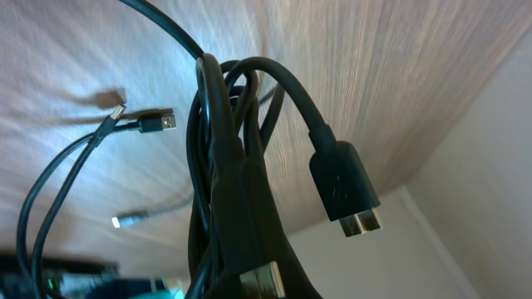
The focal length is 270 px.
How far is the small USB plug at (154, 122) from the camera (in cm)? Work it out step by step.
Physical span ≈ 3.0 cm
Edge pixels: (140, 124), (174, 120)
Span in pixels = √((174 - 140)² + (124 - 120)²) = 34 px
Distance = focal length · physical span / span in pixels = 270 · 3.0 / 34 = 23.8 cm
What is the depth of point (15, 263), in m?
0.35
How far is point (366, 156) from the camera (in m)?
0.52
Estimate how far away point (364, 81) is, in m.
0.31
